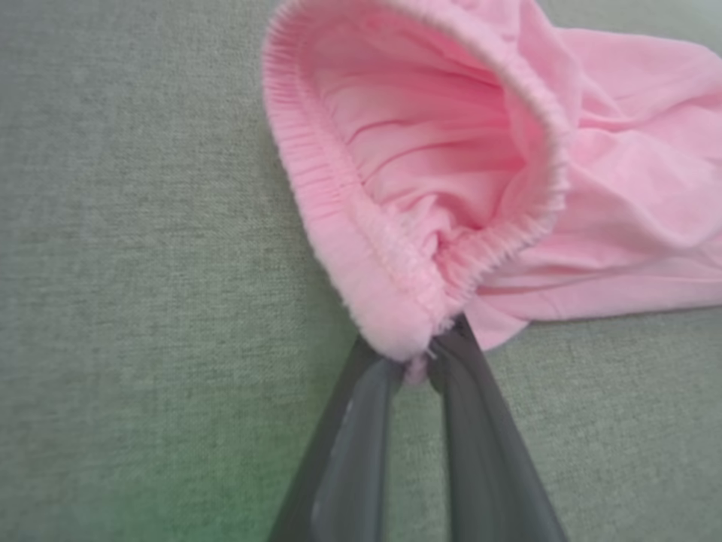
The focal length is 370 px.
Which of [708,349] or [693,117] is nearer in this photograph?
[708,349]

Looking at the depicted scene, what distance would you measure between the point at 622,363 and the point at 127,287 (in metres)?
0.16

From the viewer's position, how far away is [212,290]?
4.23 inches

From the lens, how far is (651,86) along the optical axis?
0.15 m

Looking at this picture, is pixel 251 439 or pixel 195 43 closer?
pixel 251 439

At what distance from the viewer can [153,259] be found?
0.353 ft

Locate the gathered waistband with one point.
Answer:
(404, 249)

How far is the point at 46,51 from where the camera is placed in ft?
0.42

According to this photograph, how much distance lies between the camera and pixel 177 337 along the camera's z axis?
0.334 ft

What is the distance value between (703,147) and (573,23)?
12.1 centimetres

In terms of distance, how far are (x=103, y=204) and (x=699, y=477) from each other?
8.42 inches

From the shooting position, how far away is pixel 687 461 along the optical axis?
0.12 metres

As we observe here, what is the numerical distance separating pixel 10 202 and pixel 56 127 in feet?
0.09

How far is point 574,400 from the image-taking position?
115 mm

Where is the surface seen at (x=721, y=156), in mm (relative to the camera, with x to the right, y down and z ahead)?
(161, -51, 142)

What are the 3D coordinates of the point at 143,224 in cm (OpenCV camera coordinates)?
(-6.2, -1.3, 11.1)

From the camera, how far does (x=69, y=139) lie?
0.382 ft

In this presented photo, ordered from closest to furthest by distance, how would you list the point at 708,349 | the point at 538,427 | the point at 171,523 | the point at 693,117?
the point at 171,523
the point at 538,427
the point at 708,349
the point at 693,117
